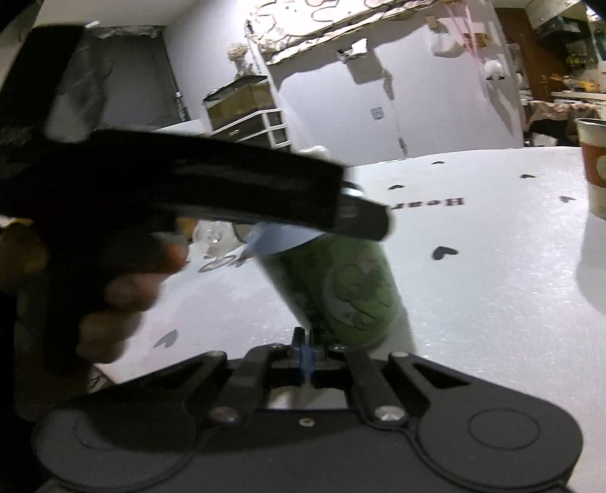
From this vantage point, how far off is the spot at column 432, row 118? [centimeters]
around 102.8 centimeters

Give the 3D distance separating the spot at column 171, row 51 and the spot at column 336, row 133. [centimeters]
around 128.5 centimeters

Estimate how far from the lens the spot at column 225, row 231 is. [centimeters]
around 39.5 centimeters

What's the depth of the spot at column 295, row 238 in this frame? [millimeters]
around 131 millimeters

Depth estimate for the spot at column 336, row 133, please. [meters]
around 1.257 meters

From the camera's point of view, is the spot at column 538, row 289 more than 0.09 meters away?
yes

